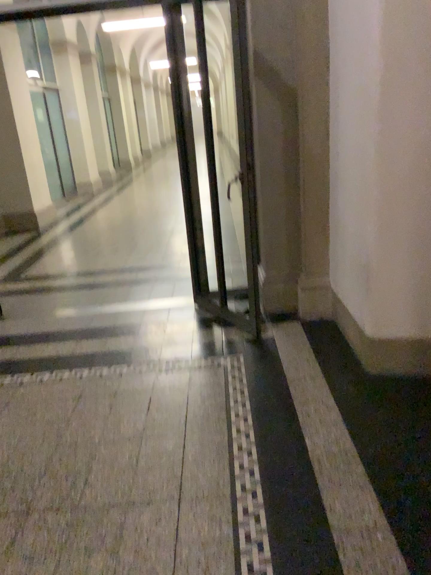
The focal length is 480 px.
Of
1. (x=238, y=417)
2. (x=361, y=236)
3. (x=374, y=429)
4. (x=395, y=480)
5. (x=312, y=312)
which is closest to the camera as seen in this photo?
(x=395, y=480)

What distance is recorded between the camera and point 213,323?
3.31 metres

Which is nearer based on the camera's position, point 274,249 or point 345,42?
point 345,42

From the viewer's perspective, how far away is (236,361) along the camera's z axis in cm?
281

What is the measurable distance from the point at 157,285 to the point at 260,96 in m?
1.80

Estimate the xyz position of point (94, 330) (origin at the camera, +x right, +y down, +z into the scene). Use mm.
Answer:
(-857, 349, 3410)

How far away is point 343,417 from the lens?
7.28ft

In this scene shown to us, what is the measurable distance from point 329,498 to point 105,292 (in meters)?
2.78

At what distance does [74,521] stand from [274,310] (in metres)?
2.03

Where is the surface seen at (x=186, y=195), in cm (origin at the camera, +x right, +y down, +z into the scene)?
(-22, -65, 365)

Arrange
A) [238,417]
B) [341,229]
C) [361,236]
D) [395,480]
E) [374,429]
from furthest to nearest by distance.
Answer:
[341,229] → [361,236] → [238,417] → [374,429] → [395,480]

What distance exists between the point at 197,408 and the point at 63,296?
7.00 ft

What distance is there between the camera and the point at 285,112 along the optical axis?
9.92 ft

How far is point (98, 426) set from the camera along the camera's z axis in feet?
7.64

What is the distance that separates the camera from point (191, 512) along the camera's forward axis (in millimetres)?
1769

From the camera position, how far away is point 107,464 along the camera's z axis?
81.0 inches

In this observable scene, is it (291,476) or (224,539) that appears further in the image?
(291,476)

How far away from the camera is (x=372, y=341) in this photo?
2.63 m

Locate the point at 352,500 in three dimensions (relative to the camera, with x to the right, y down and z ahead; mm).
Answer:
(506, 805, 1754)

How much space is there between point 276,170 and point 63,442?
2.13m

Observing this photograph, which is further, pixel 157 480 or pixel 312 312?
pixel 312 312

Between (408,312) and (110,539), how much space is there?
172 cm

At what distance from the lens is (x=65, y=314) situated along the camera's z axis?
3721 millimetres
